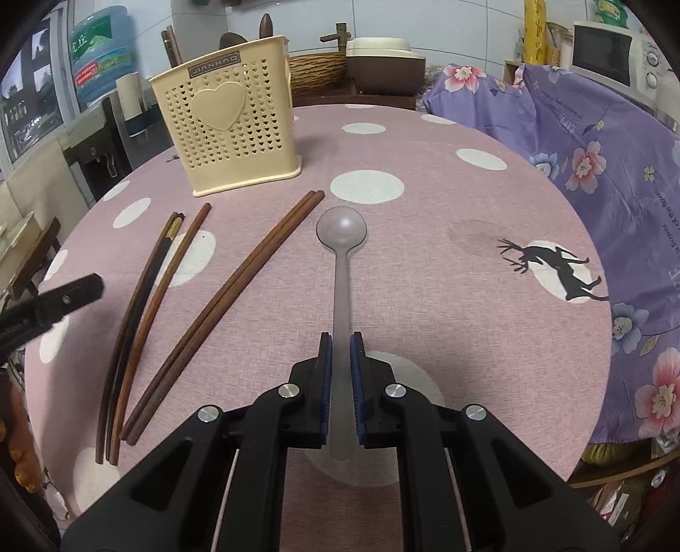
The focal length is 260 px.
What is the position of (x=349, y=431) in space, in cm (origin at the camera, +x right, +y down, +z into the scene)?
(0.4, 7.1, 10.3)

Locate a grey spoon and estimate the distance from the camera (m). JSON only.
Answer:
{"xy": [341, 238], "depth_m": 0.186}

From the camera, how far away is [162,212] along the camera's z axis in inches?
10.08

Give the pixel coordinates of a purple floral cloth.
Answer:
[595, 140]

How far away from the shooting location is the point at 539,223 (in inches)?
7.63

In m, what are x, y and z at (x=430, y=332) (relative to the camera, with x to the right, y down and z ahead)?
(0.049, 0.032, 0.136)

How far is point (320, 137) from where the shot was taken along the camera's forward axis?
359 millimetres

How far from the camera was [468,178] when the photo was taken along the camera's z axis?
0.25 meters

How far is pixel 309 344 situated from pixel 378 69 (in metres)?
0.74

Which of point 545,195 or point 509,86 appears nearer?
point 545,195

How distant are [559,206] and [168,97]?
436 millimetres

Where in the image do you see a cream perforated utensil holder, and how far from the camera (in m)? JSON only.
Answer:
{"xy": [232, 132], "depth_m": 0.219}

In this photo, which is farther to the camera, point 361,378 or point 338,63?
point 338,63

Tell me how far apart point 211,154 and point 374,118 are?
12.65 inches

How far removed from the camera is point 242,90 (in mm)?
186

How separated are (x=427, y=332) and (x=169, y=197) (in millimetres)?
336

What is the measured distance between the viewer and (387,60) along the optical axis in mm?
518

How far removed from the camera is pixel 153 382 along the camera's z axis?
0.12 meters

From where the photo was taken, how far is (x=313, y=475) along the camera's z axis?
0.09 metres

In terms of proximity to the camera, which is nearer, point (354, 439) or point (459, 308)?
point (354, 439)
